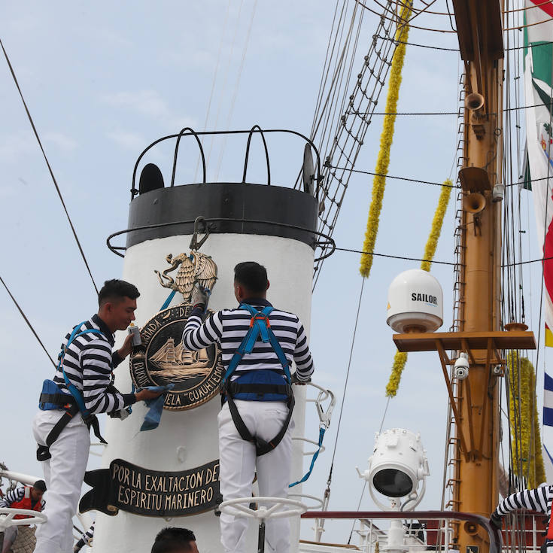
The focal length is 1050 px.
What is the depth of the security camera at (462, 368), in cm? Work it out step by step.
Edges: (461, 351), (461, 381)
Real size ≈ 34.3 cm
Apparent size = 381 - 351 = 30 px
Distance from the camera = focal length × real size / apparent size = 1050 × 34.3 / 30 = 1200.5 cm
